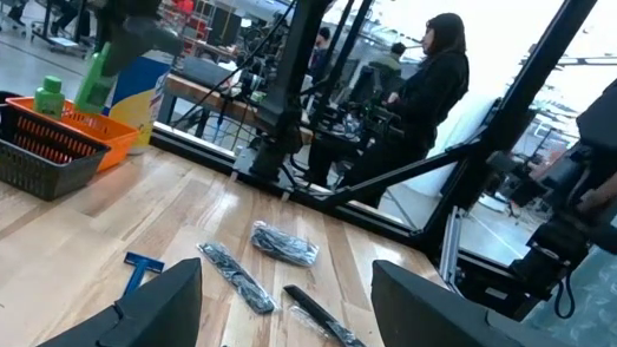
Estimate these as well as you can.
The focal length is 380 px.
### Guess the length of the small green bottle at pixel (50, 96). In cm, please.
5.3 centimetres

